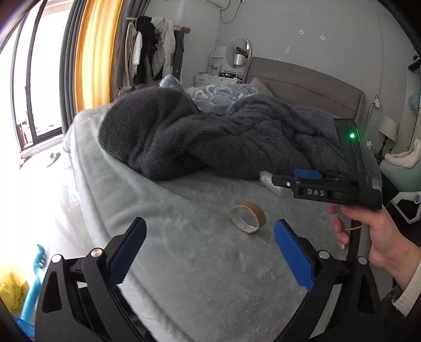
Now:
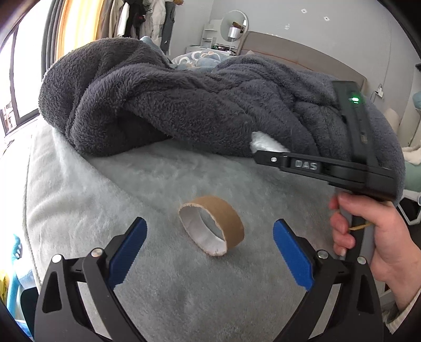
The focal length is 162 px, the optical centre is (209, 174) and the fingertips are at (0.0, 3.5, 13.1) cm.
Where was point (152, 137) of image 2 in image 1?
[197, 168]
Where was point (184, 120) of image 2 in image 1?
[224, 158]
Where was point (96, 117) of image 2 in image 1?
[168, 155]
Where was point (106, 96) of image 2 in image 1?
[176, 142]
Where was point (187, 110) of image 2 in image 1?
[226, 152]
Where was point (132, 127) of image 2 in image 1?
[186, 161]
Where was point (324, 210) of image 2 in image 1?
[322, 214]
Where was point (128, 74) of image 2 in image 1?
[190, 128]
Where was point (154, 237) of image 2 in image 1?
[217, 226]
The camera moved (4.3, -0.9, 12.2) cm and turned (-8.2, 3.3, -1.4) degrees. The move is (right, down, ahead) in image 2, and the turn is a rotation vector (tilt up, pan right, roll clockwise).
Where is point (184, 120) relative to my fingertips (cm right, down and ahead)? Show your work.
Same point in image 1: (224, 158)
Lens distortion: small
With the camera's turn undone = (224, 158) rotated by (8.2, -3.3, 1.4) degrees = (216, 134)
Disparity in x = 216 - 184 = 32 px
Pixels from centre = 216 - 209 = 7 px
Depth = (focal length * move right - pixels from centre * move ahead) / disparity = (162 * 4.3 - 7 * 12.2) / 32 = (696.6 - 85.4) / 32 = 611.2 / 32 = 19.1 cm
Right of the camera ~ -3.1 cm
Down from the camera ~ -6.6 cm
Offset = (right, down, depth) - fingertips = (-3.1, -6.6, 19.1) - (0.0, 3.5, 13.1) = (-3.1, -10.1, 6.0) cm
Between the fingers? no
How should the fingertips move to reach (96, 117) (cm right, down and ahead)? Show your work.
Same point in image 1: (168, 155)
Lens distortion: too large to triangulate
Depth by eye ~ 14.6 cm
Right of the camera ~ -13.1 cm
Down from the camera ~ -6.6 cm
Offset = (right, down, depth) - fingertips = (-13.1, -6.6, 14.6) - (0.0, 3.5, 13.1) = (-13.1, -10.1, 1.5) cm
Between the fingers? no
